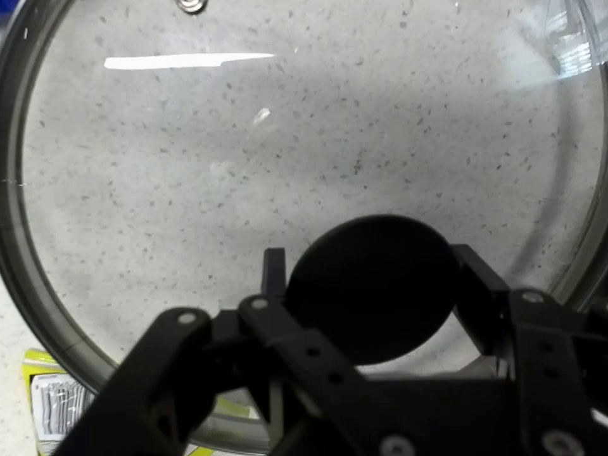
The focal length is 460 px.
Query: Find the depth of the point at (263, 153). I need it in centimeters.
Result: 21.8 centimeters
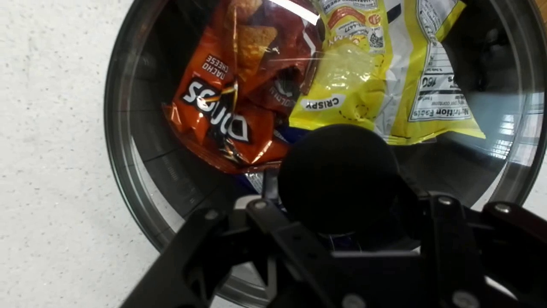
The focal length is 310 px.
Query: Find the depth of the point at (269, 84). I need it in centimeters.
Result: 19.7 centimeters
